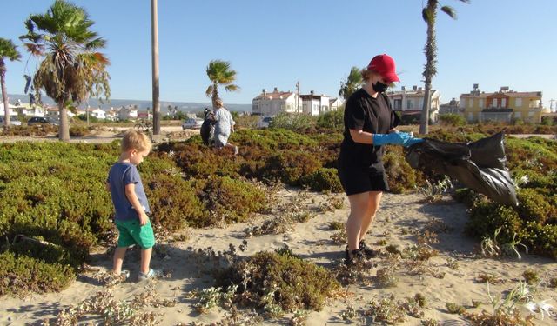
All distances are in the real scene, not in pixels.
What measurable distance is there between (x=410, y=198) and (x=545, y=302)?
3.70 m

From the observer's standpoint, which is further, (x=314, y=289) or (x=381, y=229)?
(x=381, y=229)

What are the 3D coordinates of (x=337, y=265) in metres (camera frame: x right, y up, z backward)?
(0.52, -0.92, -4.05)

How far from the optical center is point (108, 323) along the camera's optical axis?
2.92 meters

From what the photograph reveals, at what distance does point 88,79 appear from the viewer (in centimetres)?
1631

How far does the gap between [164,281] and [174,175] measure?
383 centimetres

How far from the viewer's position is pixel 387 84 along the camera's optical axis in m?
3.56

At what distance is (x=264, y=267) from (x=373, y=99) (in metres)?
1.59

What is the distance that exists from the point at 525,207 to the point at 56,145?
361 inches

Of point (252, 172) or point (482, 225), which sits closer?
point (482, 225)

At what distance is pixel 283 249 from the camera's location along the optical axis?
4.17 meters

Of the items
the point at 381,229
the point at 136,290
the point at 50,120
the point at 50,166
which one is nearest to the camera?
the point at 136,290

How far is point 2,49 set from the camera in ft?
108

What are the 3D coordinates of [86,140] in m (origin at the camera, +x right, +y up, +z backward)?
(-7.82, 0.92, -18.47)

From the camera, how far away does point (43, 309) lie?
3201 mm

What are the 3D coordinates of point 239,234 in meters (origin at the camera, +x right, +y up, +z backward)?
(-0.44, -0.80, -5.10)

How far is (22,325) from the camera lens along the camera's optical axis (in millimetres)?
2969

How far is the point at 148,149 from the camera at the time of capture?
11.7ft

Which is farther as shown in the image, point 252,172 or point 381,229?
point 252,172

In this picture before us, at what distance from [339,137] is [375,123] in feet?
32.5

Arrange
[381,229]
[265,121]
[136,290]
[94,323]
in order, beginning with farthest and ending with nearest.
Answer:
[265,121]
[381,229]
[136,290]
[94,323]

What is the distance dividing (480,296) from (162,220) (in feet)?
10.5

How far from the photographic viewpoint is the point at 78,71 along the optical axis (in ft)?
52.6
